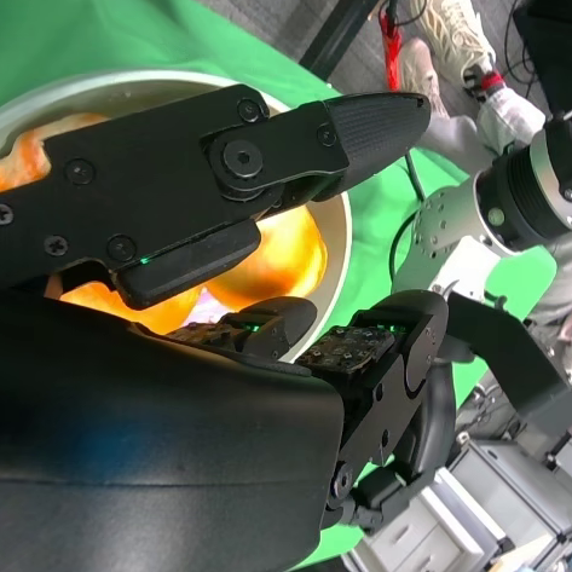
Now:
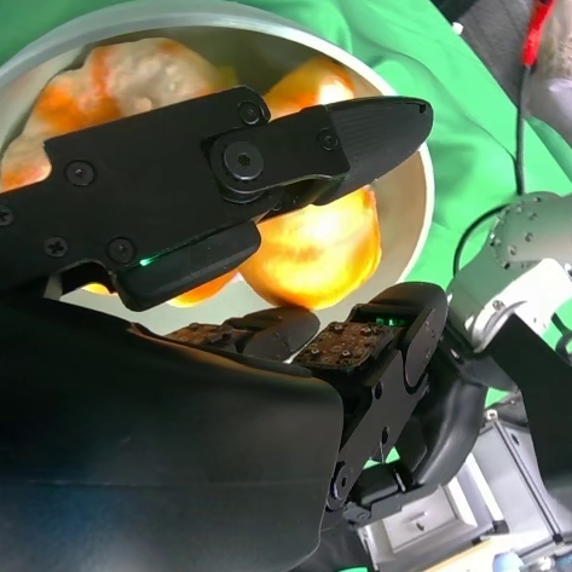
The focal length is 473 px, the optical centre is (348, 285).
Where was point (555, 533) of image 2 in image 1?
[558, 534]
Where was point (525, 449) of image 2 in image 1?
[504, 460]
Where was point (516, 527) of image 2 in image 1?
[521, 540]
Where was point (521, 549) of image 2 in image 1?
[533, 561]
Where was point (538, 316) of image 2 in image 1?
[473, 289]
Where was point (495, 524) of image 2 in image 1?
[500, 543]
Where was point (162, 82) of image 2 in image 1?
hidden
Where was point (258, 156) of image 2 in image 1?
on the gripper
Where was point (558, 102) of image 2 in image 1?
[432, 132]
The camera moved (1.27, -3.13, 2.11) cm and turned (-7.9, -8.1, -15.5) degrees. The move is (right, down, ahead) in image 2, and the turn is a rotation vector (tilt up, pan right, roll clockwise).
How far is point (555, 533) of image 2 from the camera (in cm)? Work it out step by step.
Match in image 1: (558, 534)
Lens distortion: small
Corrected for the turn = (558, 534) rotated by (7.9, 8.1, 15.5) degrees = (557, 523)
Shift in y = 523 - 533 = -10 px
Pixels from centre = 523 - 285 = 238 px
Depth = (focal length * move down - pixels from centre * move ahead) / shift = (473 * (-3.13) - 238 * 2.11) / (-10) = (-1480.49 - 502.18) / (-10) = -1982.67 / (-10) = 198.3 cm
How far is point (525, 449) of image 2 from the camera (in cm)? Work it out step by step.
Match in image 1: (504, 460)
Lens distortion: small
Corrected for the turn = (504, 460) rotated by (7.9, 8.1, 15.5) degrees = (527, 440)
Shift in y = 440 - 449 = -9 px, too small to triangulate
Estimated depth: about 227.0 cm
